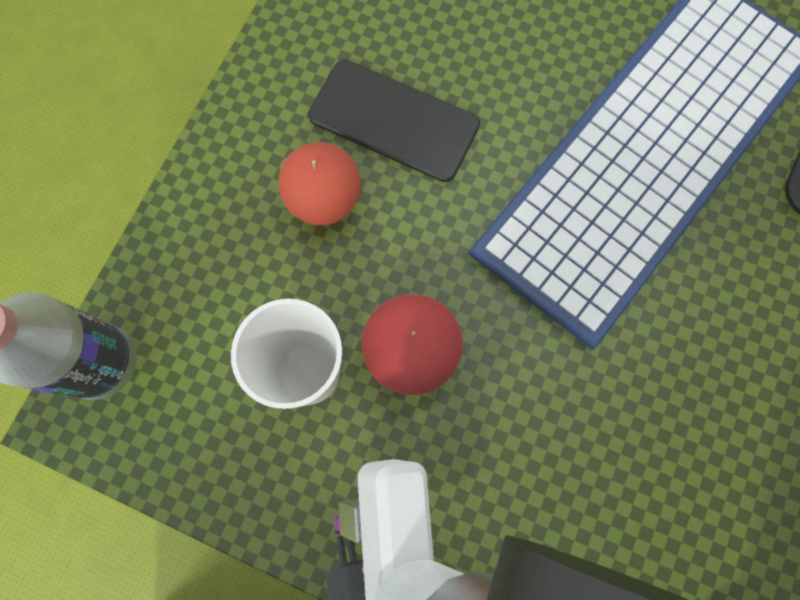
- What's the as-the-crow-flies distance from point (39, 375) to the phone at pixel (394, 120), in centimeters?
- 34.6 centimeters
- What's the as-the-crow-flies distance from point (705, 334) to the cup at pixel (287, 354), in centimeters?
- 34.7 centimeters
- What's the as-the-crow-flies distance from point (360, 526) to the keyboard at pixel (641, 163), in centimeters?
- 38.9 centimeters
